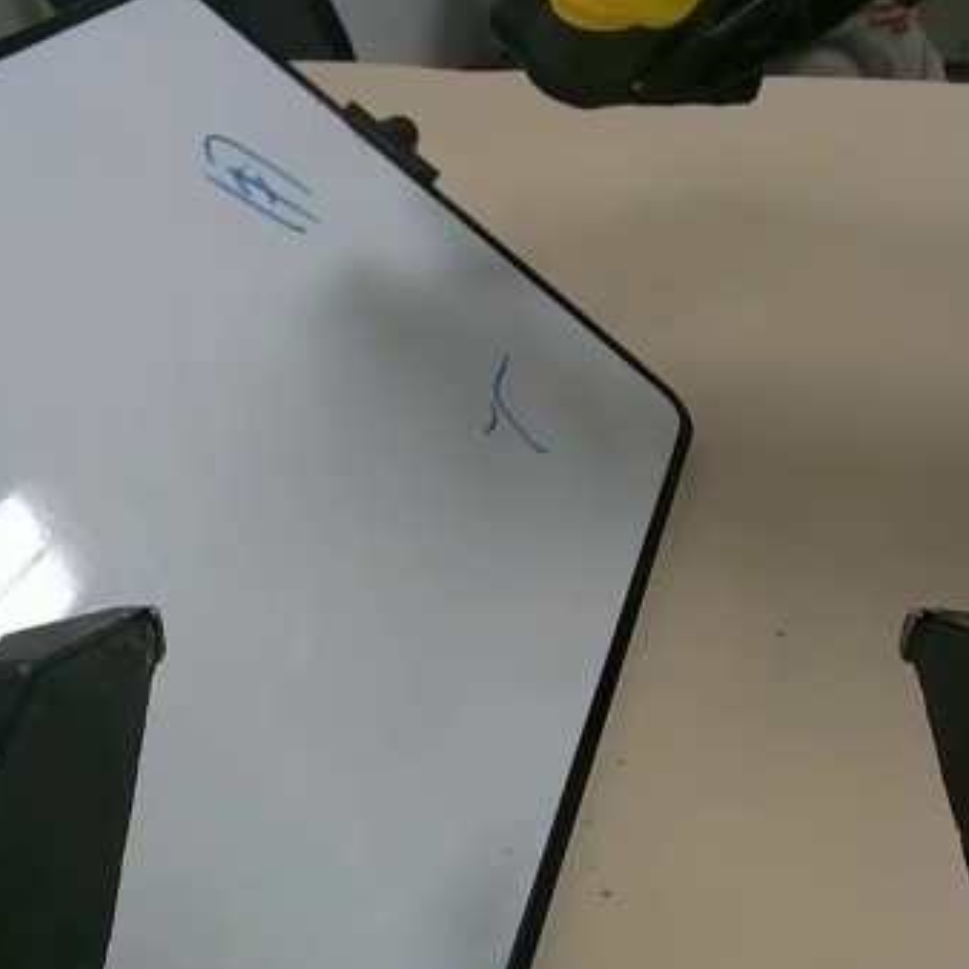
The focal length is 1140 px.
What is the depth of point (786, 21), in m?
0.238
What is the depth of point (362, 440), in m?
0.261
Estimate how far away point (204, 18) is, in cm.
29.9
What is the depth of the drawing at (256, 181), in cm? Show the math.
Physical size ≈ 3.3 cm
Endpoints: (204, 150), (320, 220)
Size in pixels = √((320 − 204)² + (220 − 150)²) = 135 px
Distance from the camera = focal length × physical size / size in pixels = 1140 × 3.3 / 135 = 27.9 cm
